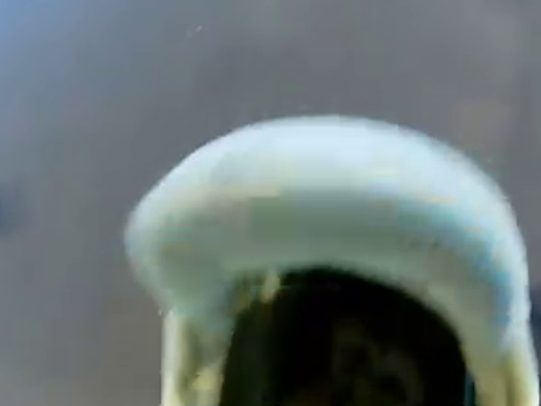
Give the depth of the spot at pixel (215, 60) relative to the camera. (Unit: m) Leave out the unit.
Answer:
0.181
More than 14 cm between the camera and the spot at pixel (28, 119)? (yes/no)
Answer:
Yes
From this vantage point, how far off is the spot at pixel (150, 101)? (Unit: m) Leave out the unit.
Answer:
0.184
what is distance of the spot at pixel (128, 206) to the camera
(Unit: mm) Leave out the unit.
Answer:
174
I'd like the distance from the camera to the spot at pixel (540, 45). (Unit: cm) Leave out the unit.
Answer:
14.7
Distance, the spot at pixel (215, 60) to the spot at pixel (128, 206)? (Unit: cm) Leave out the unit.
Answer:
8.0
